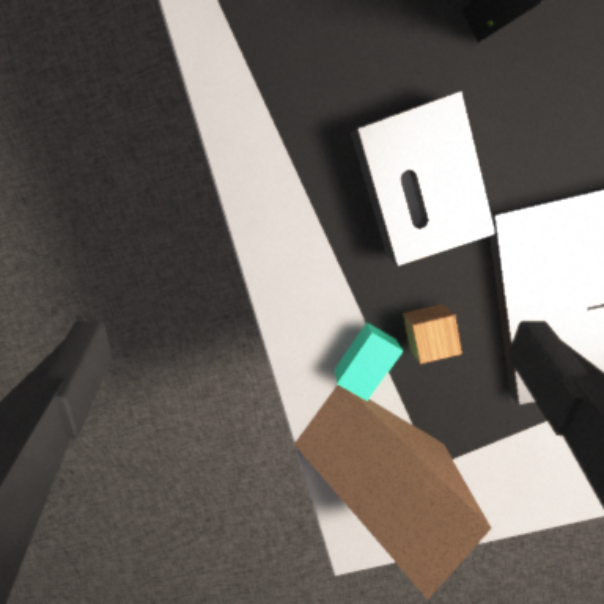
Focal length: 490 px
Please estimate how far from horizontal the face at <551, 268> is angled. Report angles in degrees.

0

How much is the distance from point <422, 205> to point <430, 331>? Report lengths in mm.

107

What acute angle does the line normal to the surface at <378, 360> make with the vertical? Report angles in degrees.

0

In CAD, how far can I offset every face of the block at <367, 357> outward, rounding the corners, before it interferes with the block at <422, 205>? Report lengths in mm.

64

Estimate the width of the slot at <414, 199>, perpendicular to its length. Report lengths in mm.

14

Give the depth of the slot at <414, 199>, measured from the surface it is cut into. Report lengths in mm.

22

